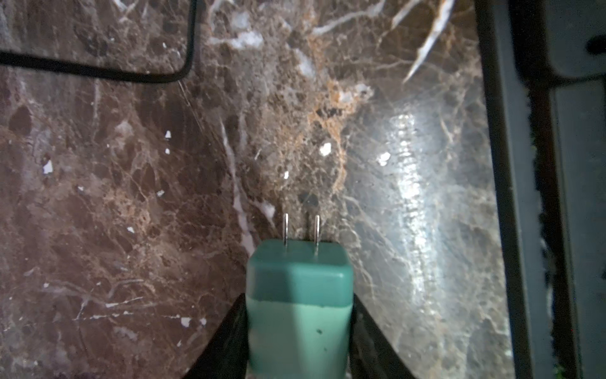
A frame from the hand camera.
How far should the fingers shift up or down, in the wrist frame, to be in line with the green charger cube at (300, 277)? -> up: 2.6 cm
